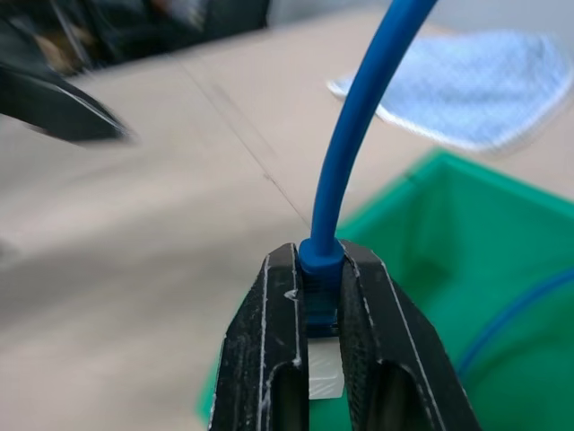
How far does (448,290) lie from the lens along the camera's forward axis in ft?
0.650

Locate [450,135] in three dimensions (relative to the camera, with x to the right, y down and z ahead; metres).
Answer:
(0.163, -0.078, 0.343)

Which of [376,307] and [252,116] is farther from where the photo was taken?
[252,116]

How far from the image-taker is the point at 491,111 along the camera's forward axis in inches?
13.52

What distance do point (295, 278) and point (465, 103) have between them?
35.9 centimetres

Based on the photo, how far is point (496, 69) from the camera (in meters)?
0.373

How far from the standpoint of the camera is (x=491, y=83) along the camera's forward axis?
1.194 feet

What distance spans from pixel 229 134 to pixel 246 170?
0.240 feet

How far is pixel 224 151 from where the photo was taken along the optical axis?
1.202ft

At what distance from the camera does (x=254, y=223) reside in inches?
11.14

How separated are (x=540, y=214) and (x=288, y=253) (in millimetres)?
145

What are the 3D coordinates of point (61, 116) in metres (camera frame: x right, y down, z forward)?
(-0.092, -0.041, 0.146)

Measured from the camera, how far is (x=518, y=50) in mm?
378

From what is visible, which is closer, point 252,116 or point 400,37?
point 400,37

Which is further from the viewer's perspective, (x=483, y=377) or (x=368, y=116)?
(x=483, y=377)

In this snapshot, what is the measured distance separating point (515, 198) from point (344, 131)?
0.477 feet

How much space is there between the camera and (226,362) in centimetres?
6.0

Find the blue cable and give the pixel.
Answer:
(359, 135)
